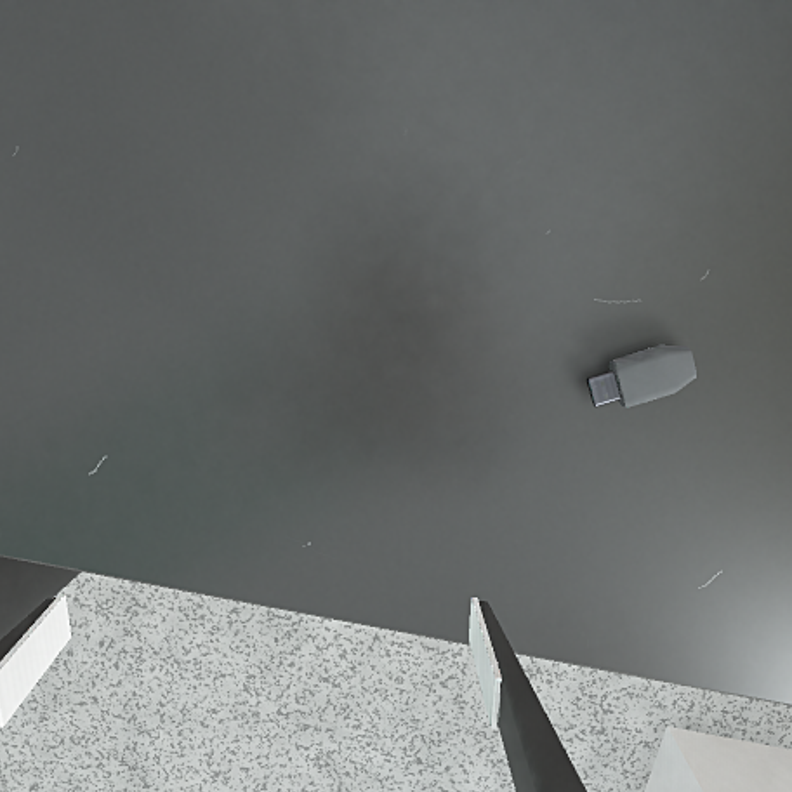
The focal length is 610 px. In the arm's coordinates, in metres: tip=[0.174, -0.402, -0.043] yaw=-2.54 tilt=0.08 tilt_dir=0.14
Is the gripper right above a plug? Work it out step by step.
Plug: pixel (643, 376)
Where the gripper would land: (312, 516)
Error right in the picture ~ 0.087 m
Error up in the picture ~ 0.046 m
Picture right, in the arm's axes = (cos(yaw), sin(yaw)) = (cos(-2.54), sin(-2.54)) = (-0.824, -0.566)
Picture up, in the arm's axes = (-sin(yaw), cos(yaw)) = (0.566, -0.824)
Move = error right * picture right + error up * picture up = 0.087 * (-0.824, -0.566) + 0.046 * (0.566, -0.824) = (-0.046, -0.087) m
Target = tip + move = (0.174, -0.402) + (-0.046, -0.087) = (0.128, -0.489) m
Distance to move = sqrt((-0.046)**2 + (-0.087)**2) = 0.098 m
Lined up (within 0.02 m)? 0.098 >= 0.02, so no
